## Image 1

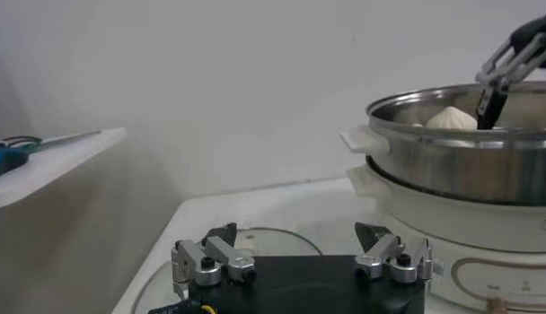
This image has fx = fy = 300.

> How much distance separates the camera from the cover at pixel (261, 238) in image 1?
0.539 m
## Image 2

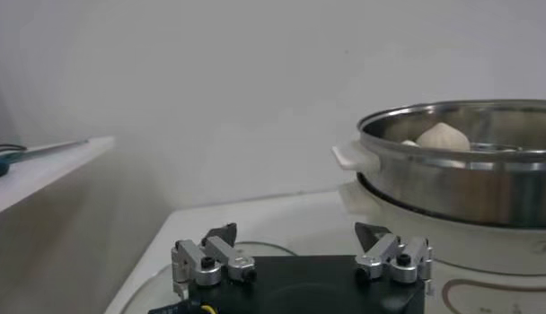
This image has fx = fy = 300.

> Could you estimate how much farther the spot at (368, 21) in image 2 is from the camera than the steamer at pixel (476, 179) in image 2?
0.368 m
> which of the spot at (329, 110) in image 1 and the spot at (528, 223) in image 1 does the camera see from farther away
the spot at (329, 110) in image 1
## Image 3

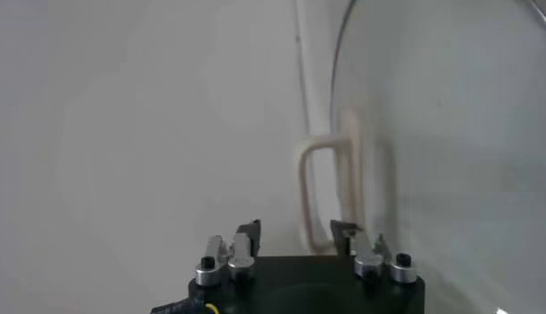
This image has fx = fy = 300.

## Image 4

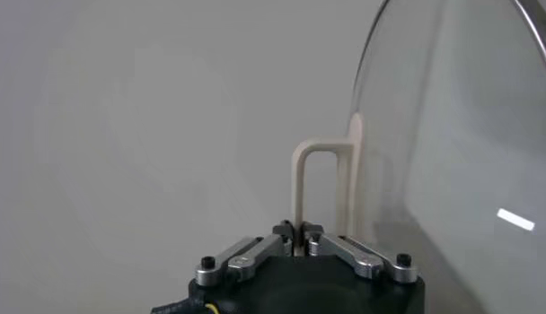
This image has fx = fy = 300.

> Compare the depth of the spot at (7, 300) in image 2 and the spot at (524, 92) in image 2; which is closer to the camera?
the spot at (524, 92) in image 2
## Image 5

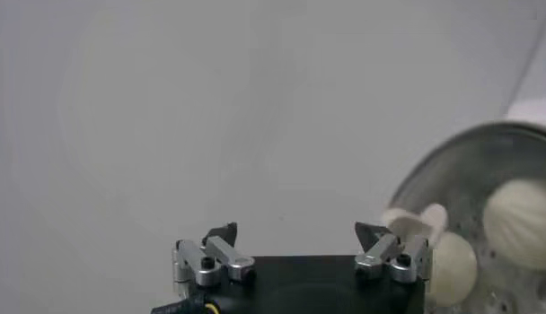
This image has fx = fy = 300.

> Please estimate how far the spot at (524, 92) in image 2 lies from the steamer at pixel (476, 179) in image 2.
0.622 m
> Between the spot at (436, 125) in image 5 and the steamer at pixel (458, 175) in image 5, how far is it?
0.281 m
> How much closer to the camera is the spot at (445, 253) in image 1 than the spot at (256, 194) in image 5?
0.257 m
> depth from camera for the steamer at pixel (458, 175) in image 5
0.328 m
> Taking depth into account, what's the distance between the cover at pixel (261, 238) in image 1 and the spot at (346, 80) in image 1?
0.396 m
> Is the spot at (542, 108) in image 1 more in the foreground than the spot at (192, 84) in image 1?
yes
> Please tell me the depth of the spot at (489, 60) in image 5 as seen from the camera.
0.566 m
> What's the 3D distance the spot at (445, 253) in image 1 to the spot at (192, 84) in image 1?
0.578 m
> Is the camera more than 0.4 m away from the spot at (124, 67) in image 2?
yes
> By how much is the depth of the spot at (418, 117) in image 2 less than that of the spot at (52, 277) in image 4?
0.164 m
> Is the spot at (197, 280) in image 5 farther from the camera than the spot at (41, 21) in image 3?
no
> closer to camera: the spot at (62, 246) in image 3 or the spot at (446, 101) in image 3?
the spot at (446, 101) in image 3
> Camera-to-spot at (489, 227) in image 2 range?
0.261 m
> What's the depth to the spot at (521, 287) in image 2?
0.274 m
